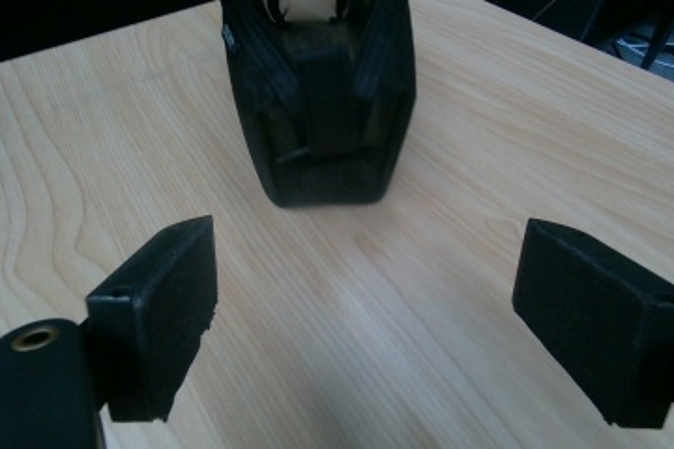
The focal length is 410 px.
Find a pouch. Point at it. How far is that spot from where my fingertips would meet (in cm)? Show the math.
Where the fingertips would meet: pixel (357, 247), depth ≈ 11.2 cm
Pouch: pixel (322, 103), depth ≈ 15.2 cm
Ahead = object depth − fingertip depth = 15.2 − 11.2 = 4.0 cm
Right of the fingertips ≈ -1.0 cm
Down from the fingertips ≈ -5.1 cm
Distance = √(ahead² + right² + down²) = √(4.0² + (-1.0)² + (-5.1)²) = 6.6 cm
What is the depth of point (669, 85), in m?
0.27
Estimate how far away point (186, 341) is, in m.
0.08
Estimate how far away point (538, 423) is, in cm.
13.7
